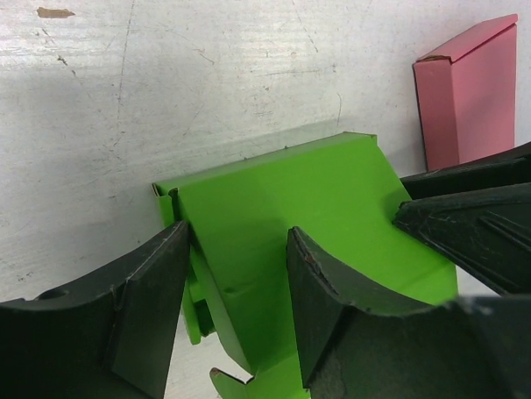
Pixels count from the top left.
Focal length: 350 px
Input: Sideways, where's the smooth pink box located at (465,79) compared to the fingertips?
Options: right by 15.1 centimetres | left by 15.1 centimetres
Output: right by 15.1 centimetres
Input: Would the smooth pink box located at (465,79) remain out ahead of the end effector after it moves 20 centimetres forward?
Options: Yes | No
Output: No
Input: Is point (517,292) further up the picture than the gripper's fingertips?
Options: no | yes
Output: no
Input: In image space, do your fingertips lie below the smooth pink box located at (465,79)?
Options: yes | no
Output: yes
